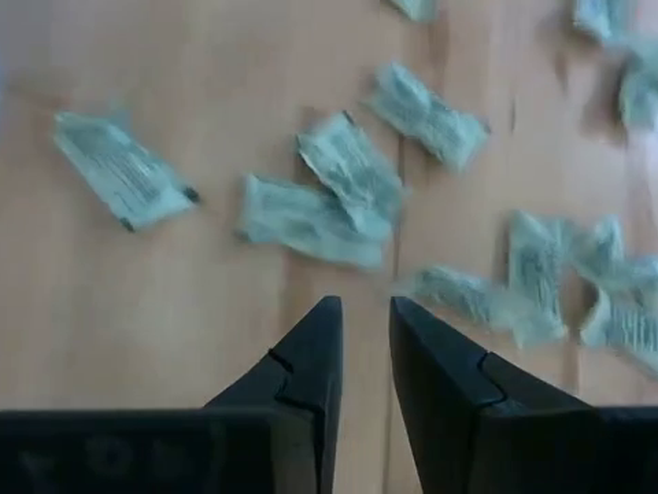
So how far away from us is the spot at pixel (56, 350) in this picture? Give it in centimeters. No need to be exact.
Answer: 15 cm
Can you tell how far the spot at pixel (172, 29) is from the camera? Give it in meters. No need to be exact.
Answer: 0.18 m
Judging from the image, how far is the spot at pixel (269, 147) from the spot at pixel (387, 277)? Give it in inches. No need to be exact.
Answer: 3 in
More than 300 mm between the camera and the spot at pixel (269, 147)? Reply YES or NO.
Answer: NO
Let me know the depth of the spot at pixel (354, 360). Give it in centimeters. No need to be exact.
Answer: 17 cm
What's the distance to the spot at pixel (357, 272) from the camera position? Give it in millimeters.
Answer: 180 mm
